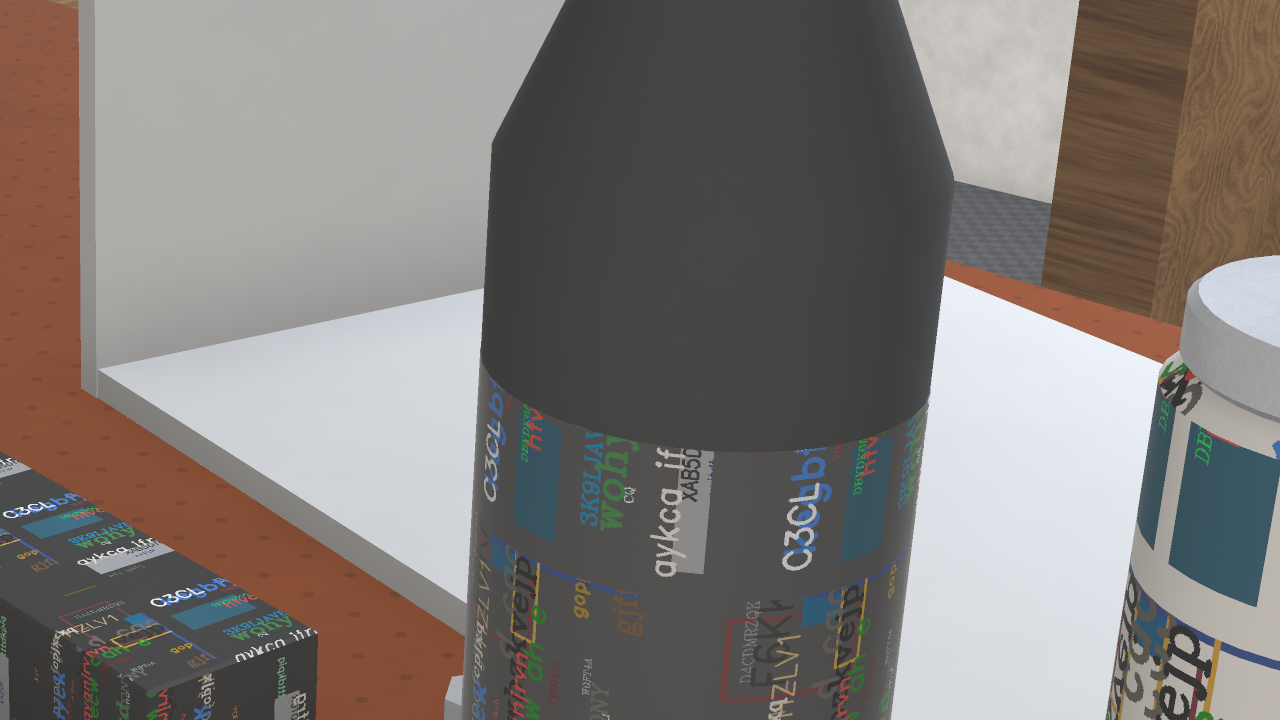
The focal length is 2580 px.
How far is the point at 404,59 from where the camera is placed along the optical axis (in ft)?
2.706

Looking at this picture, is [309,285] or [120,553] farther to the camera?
[309,285]

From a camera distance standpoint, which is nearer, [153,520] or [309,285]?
[153,520]

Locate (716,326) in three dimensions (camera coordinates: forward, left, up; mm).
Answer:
(394, -12, 5)

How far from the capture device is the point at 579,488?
410 millimetres

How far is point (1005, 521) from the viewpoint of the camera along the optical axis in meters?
0.729

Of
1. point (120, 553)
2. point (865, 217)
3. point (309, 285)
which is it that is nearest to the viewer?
point (865, 217)

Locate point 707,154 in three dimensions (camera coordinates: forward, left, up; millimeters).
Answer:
(389, -10, 31)

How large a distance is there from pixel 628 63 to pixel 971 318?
1.659ft

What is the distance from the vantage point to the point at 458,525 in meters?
0.701

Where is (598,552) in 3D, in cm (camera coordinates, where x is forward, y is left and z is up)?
(41.2, 0.7, -3.1)

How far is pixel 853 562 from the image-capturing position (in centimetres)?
41.9

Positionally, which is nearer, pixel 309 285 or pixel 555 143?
pixel 555 143

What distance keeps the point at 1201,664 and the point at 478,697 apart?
0.160 metres

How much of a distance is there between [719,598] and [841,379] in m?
0.040

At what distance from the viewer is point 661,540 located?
16.04 inches

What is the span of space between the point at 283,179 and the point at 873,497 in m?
0.426

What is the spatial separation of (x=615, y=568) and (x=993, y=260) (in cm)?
299.7

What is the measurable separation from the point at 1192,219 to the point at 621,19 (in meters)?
1.447

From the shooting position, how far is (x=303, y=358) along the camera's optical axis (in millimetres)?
806

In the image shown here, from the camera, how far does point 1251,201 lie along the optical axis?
187.1 cm

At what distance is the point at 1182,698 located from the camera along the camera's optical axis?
52.5 cm

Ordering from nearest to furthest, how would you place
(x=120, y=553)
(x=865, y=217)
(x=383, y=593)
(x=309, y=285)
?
(x=865, y=217)
(x=120, y=553)
(x=383, y=593)
(x=309, y=285)
